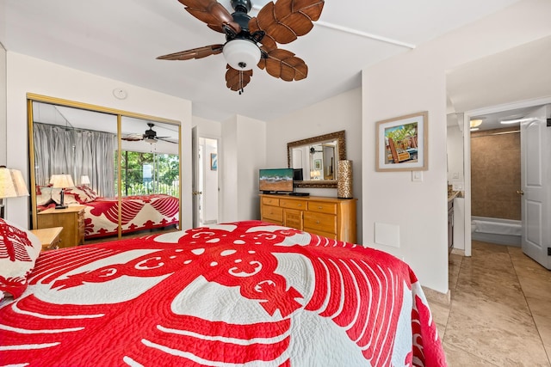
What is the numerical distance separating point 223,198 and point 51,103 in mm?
2867

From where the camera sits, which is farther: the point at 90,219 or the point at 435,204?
the point at 90,219

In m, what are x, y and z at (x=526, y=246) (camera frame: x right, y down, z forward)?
(3.63, 0.91, 2.99)

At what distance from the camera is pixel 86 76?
8.32 ft

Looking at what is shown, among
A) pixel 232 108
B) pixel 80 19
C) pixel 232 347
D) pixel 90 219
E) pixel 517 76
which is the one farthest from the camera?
pixel 232 108

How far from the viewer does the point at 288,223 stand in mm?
3287

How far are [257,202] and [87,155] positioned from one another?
9.19 feet

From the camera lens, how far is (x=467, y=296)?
203 cm

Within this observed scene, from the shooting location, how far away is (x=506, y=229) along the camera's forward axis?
399 centimetres

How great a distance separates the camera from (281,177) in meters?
3.76

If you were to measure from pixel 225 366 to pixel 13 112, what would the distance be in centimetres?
332

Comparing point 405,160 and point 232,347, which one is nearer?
point 232,347

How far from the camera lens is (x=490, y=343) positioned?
1.48m

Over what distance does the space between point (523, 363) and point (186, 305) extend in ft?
6.98

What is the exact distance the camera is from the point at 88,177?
103 inches

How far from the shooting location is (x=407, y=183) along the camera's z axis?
2100 mm

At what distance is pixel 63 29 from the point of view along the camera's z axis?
6.05 feet

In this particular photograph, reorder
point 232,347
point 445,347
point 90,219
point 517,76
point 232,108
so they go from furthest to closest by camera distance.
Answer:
1. point 232,108
2. point 90,219
3. point 517,76
4. point 445,347
5. point 232,347

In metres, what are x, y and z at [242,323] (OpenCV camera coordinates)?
(-0.09, 0.40, 0.59)

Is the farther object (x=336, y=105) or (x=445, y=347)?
(x=336, y=105)

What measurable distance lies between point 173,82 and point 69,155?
1.54 meters

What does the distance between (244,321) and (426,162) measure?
84.4 inches

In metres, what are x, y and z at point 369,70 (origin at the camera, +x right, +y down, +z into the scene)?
(1.08, -1.29, 2.37)
